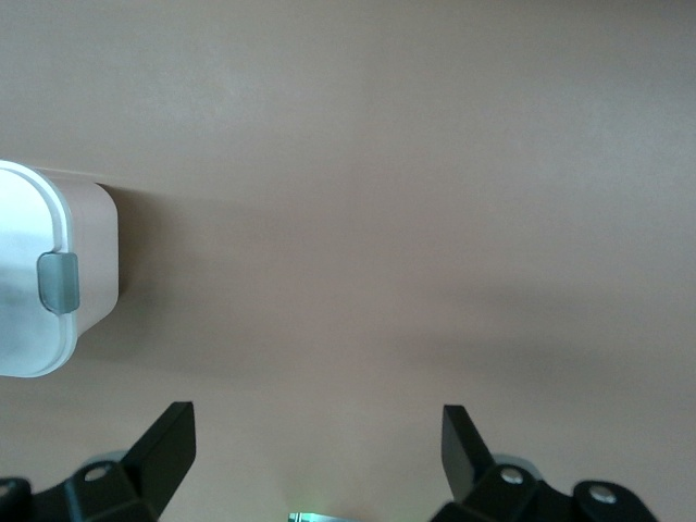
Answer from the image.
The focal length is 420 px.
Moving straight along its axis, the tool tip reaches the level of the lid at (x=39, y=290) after 0.27 m.
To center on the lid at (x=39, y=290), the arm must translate left.
